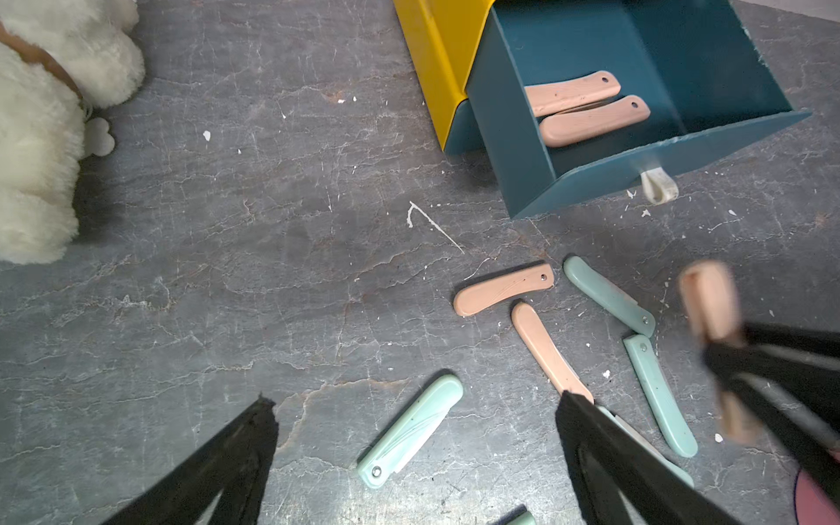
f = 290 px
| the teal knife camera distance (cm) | 23 |
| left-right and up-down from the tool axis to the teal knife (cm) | left: 1, then down: 13 |
